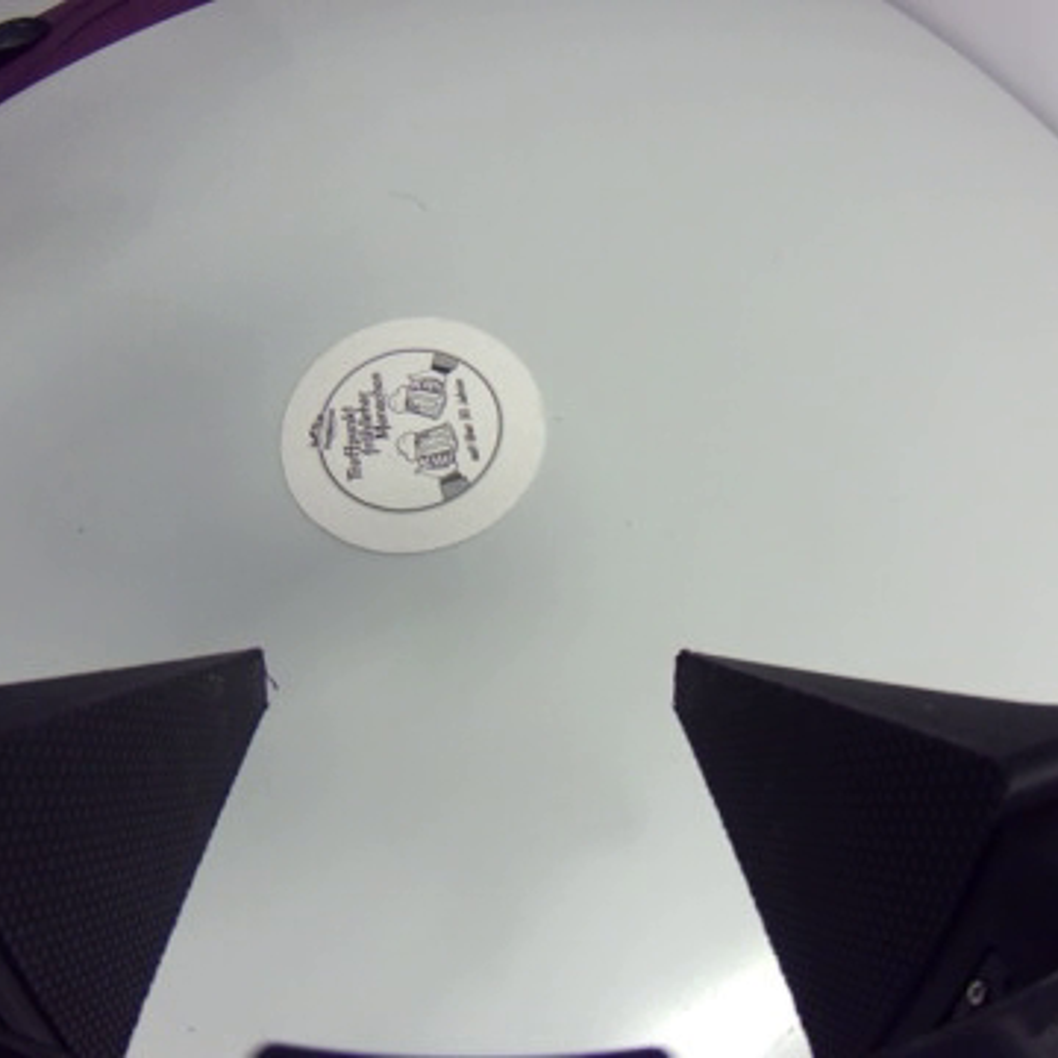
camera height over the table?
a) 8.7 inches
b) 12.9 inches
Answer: a) 8.7 inches
